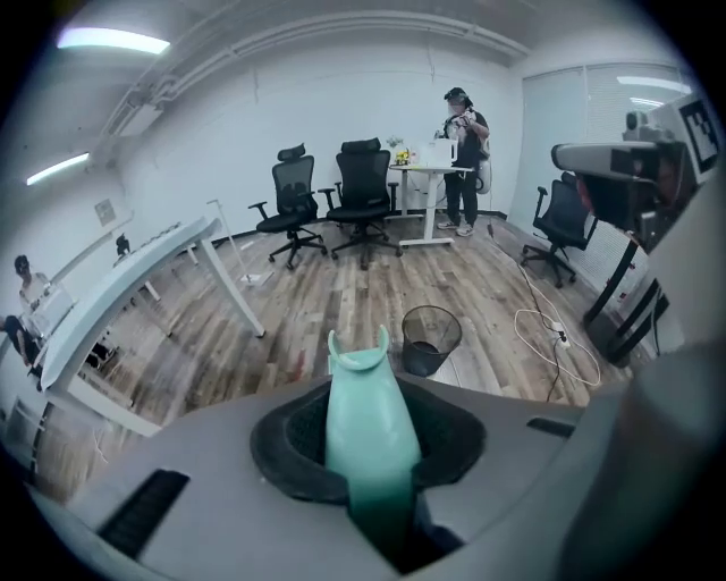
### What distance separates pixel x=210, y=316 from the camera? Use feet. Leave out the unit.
4

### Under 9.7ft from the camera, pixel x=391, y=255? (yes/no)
Yes.

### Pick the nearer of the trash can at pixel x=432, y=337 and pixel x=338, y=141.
trash can at pixel x=432, y=337

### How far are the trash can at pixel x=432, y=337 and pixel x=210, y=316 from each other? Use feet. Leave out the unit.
6

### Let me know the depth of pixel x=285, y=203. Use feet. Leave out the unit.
5

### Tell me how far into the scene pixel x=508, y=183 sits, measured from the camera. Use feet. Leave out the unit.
7

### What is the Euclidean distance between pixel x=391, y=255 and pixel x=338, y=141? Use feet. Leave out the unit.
6

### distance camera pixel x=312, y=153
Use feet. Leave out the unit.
7

